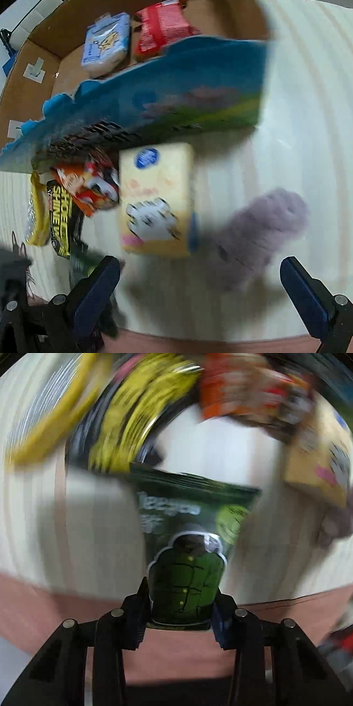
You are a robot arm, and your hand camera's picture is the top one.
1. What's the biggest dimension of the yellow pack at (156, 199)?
8.7 cm
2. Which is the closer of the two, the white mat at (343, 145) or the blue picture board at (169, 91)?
the blue picture board
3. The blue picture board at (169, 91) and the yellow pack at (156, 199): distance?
8.0 cm
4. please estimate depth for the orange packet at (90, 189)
16.6 cm
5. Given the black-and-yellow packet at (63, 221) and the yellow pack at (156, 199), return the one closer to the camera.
the yellow pack
